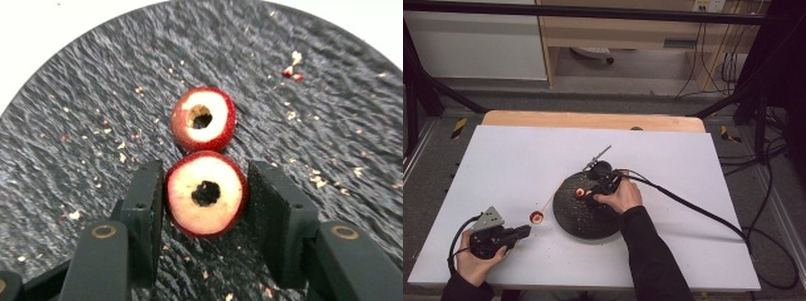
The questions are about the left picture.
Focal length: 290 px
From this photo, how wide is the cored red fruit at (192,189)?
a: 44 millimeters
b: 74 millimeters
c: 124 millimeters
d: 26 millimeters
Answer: d
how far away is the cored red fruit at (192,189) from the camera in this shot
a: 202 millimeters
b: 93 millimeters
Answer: b
